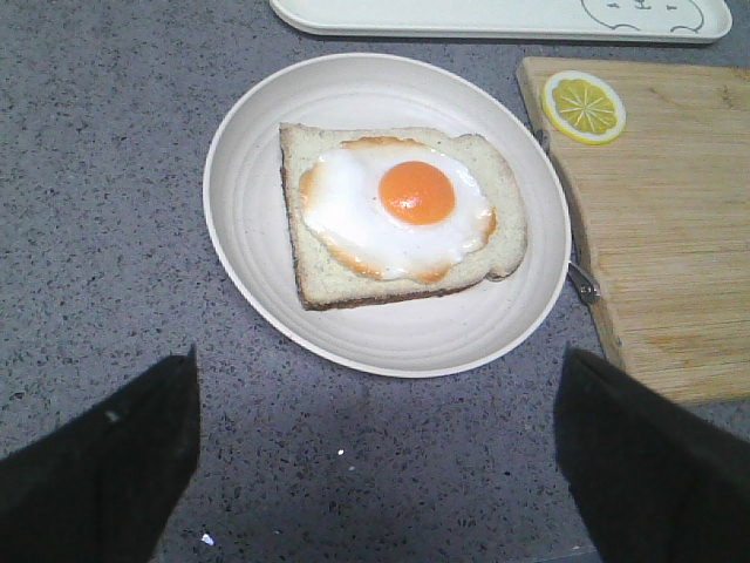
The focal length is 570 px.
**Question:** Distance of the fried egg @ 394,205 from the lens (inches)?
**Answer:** 12.0 inches

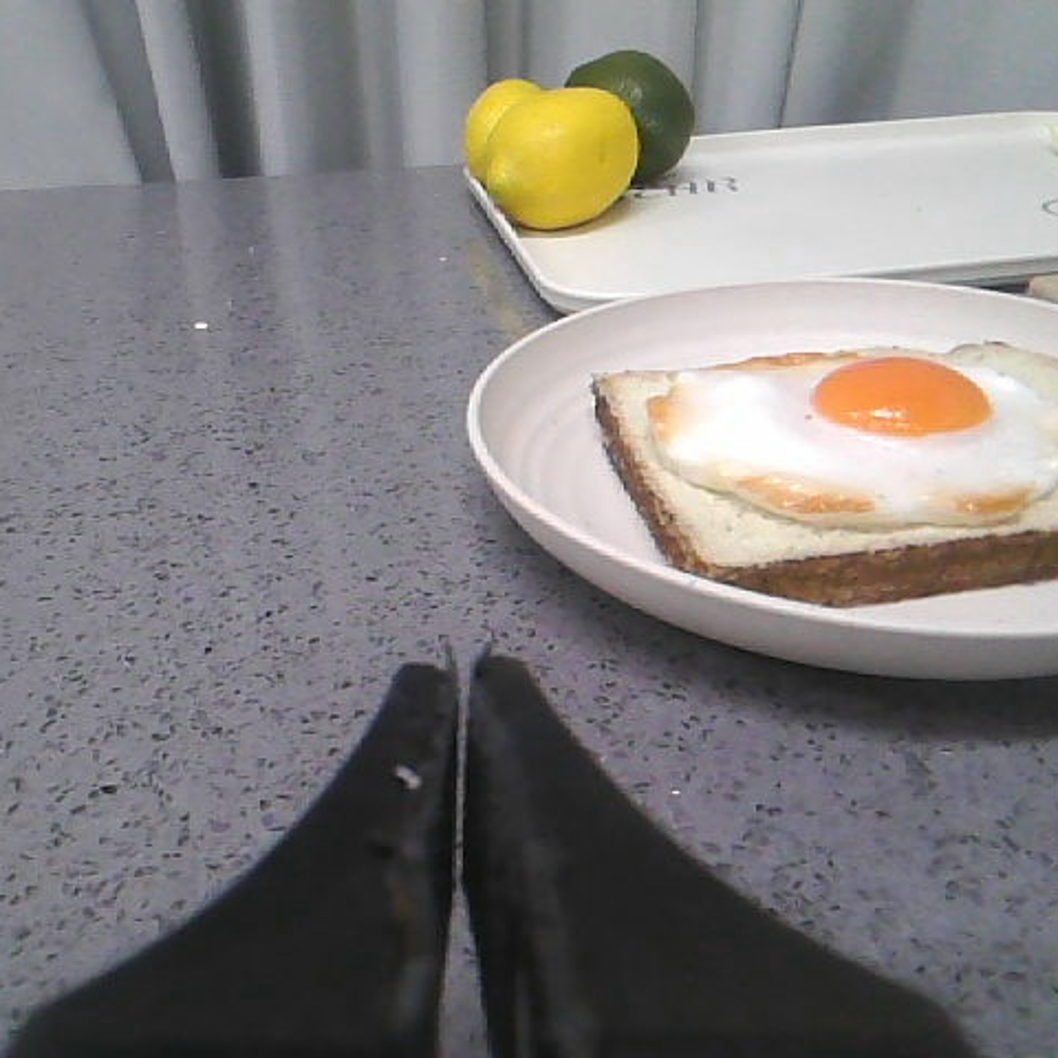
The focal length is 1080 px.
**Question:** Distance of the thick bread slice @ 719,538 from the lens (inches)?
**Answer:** 9.4 inches

